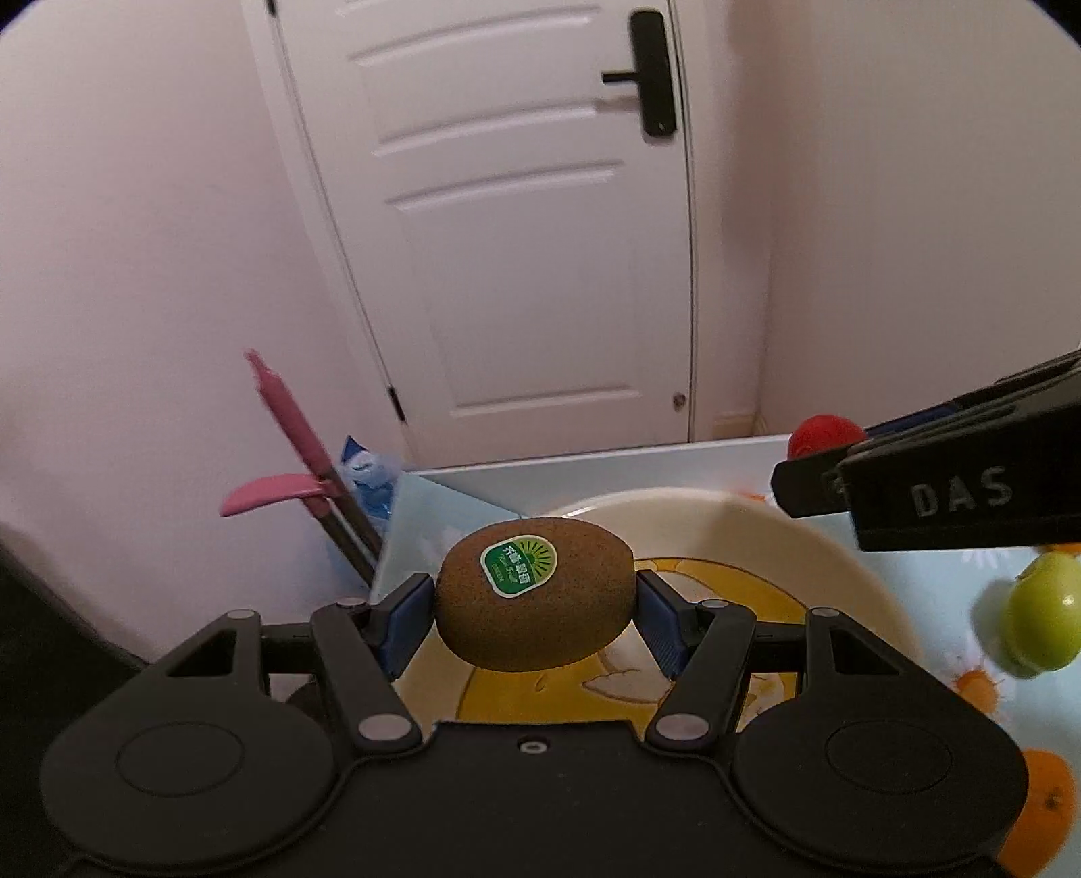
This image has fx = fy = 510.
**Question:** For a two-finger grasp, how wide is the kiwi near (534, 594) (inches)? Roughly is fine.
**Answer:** Roughly 2 inches

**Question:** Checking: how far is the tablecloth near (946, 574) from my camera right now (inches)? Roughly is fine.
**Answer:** Roughly 8 inches

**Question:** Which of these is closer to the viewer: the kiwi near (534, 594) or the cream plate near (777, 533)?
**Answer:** The kiwi

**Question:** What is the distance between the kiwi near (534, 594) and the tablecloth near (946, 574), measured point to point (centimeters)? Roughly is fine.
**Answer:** Roughly 22 centimeters

